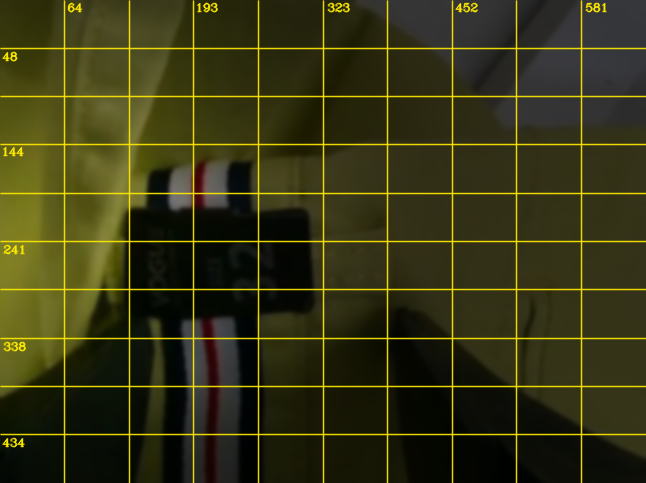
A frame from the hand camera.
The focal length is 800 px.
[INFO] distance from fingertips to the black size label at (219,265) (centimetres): 2.1
